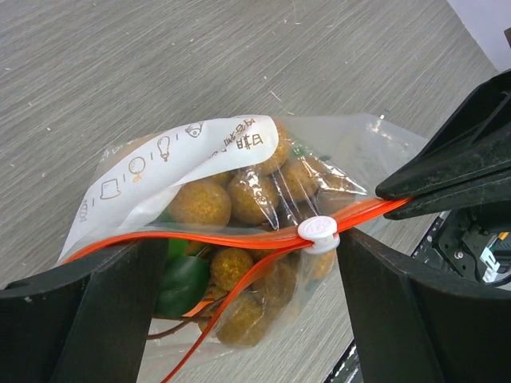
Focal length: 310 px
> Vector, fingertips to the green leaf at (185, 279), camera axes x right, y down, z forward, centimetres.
[-2.8, 2.1, -1.3]
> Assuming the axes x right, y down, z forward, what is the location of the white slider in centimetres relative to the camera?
[2.4, 1.4, 12.3]
